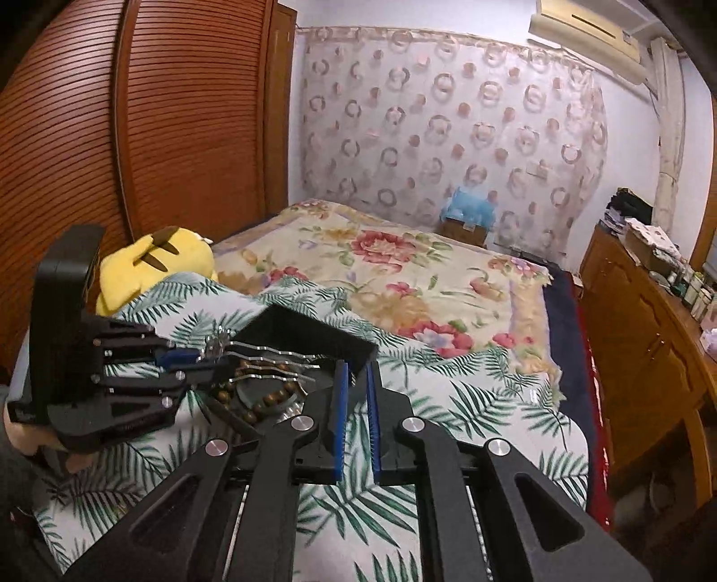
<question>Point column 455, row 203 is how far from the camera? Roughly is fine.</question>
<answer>1792 millimetres</answer>
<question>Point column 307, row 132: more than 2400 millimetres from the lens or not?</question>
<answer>no</answer>
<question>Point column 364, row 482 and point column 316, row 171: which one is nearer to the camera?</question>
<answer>point column 364, row 482</answer>
